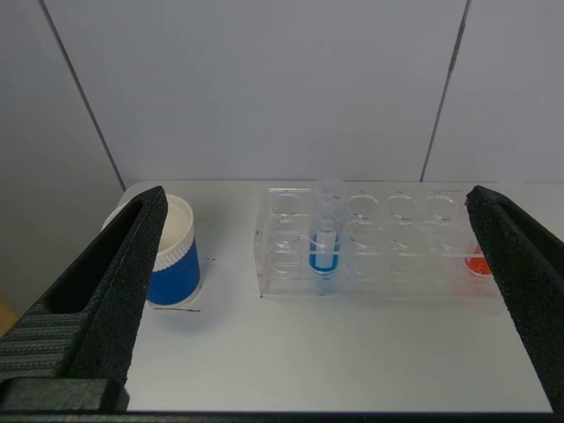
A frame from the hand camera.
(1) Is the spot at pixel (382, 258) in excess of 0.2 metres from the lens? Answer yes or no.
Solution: Yes.
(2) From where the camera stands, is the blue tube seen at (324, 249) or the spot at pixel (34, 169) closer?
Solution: The blue tube seen at (324, 249).
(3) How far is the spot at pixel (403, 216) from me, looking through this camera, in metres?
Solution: 0.397 metres.
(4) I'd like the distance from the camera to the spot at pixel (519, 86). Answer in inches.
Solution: 15.5 inches.
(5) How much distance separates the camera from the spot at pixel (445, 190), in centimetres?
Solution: 47.6 centimetres.
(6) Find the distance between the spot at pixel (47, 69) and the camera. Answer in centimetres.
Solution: 41.1 centimetres.
